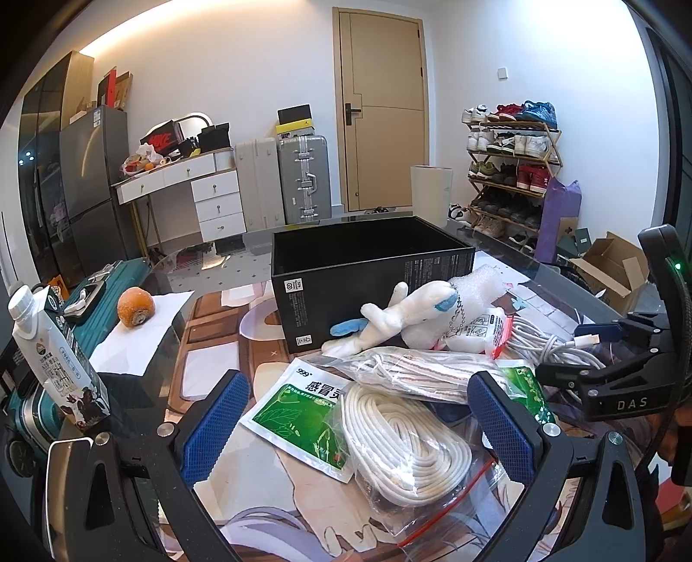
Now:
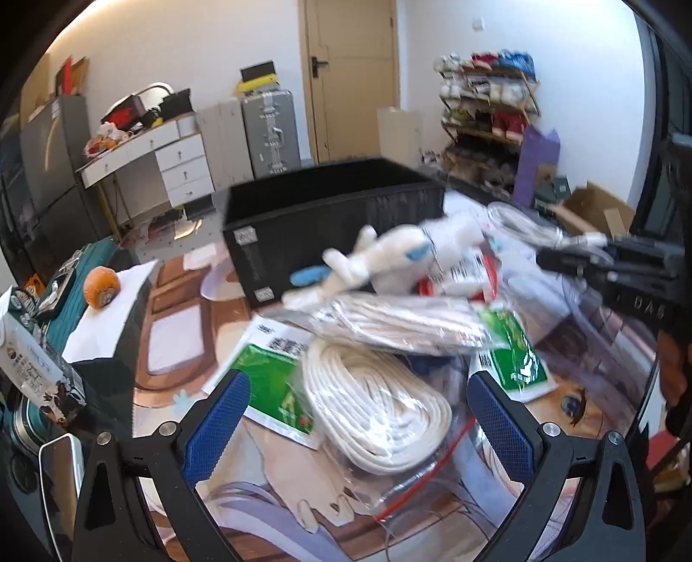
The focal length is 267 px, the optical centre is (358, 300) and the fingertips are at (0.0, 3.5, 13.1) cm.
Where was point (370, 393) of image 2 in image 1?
[401, 435]
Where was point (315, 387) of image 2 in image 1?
[352, 428]
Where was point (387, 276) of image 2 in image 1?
[417, 327]
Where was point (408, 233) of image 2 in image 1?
[438, 287]
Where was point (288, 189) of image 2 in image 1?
[329, 242]
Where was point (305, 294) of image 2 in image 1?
[343, 343]
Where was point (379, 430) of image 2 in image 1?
[407, 468]
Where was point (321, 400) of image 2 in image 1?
[356, 439]
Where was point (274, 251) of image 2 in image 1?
[317, 301]
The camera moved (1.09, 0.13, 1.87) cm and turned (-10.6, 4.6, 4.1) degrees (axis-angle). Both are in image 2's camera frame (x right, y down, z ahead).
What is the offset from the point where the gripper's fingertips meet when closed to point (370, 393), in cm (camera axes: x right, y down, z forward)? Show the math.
In image 1: (401, 435)
Lens distortion: too large to triangulate
Depth by eye ≈ 12.9 cm
Right of the camera ≈ 0.6 cm
Down from the camera ≈ 4.7 cm
From the fingertips = (right, down, depth) - fingertips = (0.6, 4.7, 12.9) - (0.0, 3.5, 13.1) = (0.6, 1.2, -0.2) cm
Between the fingers? maybe
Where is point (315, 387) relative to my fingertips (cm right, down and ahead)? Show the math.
In image 1: (352, 428)
Lens distortion: too large to triangulate
Depth by eye ≈ 12.7 cm
Right of the camera ≈ -2.1 cm
Down from the camera ≈ 4.4 cm
From the fingertips = (right, down, depth) - fingertips = (-2.1, 4.4, 12.7) - (0.0, 3.5, 13.1) = (-2.1, 0.9, -0.4) cm
Between the fingers? maybe
